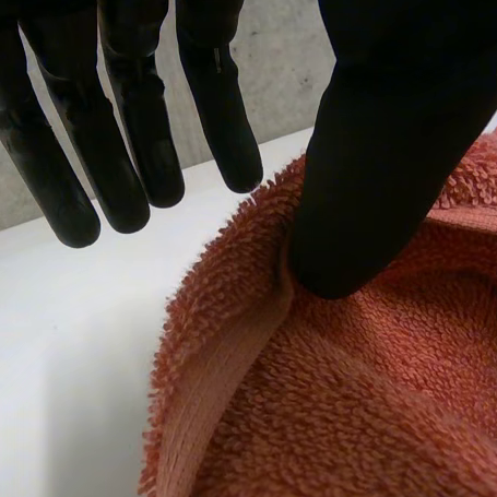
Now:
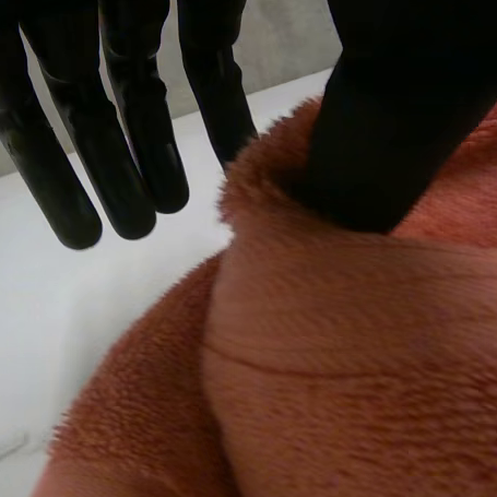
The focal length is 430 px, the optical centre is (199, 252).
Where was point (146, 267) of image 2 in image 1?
[67, 386]
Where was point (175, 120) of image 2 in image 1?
hidden
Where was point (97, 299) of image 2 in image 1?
[7, 434]
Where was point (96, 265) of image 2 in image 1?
[10, 384]
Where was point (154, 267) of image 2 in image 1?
[76, 386]
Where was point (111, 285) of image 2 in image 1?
[25, 413]
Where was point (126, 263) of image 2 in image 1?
[44, 381]
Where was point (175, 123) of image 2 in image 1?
hidden
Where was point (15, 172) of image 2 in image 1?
out of view
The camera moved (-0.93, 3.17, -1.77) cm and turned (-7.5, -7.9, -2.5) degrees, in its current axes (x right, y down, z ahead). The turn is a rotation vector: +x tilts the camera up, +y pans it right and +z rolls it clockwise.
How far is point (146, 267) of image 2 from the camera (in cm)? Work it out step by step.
Match in image 1: (67, 386)
Lens distortion: small
Without the rotation = (67, 386) rotated by (7.5, 7.9, 2.5) degrees = (128, 319)
Shift in y = 319 − 267 = 52 px
Pixels from centre = 319 − 252 = 67 px
Depth = (focal length × move down − pixels from centre × move ahead) ÷ shift = (430 × 3.17 − 67 × (-1.77)) ÷ 52 = (1363.1 − (-118.59)) ÷ 52 = 1481.69 ÷ 52 = 28.5 cm
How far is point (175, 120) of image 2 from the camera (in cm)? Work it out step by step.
Match in image 1: hidden, so can't triangulate
Depth ≈ 67.1 cm
